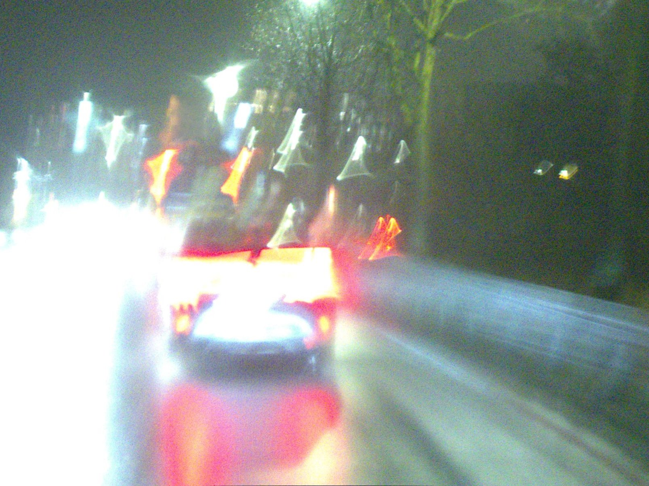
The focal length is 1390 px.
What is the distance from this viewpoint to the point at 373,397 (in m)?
11.5

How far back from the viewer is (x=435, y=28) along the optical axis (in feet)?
86.2

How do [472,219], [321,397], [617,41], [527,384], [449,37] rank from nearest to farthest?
[527,384], [321,397], [617,41], [449,37], [472,219]

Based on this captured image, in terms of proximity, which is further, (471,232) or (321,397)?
(471,232)

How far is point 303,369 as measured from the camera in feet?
43.4

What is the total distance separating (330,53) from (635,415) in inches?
1137

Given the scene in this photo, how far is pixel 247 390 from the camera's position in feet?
43.0

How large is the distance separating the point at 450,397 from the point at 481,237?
1333 inches

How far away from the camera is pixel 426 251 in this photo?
26427 millimetres

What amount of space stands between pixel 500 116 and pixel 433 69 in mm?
16593

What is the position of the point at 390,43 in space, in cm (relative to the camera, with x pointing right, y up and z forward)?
(129, 388, 2721)

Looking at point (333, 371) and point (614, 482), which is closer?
point (614, 482)

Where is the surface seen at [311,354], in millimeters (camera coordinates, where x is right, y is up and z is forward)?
(-121, -1062, 13258)

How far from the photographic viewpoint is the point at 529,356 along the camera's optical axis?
48.1 ft

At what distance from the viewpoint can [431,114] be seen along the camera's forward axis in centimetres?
2643

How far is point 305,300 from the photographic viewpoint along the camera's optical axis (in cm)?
1324

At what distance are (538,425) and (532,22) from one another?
1640cm

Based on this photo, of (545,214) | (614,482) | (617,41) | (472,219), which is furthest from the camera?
(472,219)

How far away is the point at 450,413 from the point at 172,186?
76.7ft

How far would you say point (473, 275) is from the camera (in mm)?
40485

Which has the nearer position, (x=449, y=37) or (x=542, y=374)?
(x=542, y=374)

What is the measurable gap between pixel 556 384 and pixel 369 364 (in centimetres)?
198

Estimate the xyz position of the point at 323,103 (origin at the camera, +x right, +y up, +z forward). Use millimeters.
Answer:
(-26, 3833, 38249)
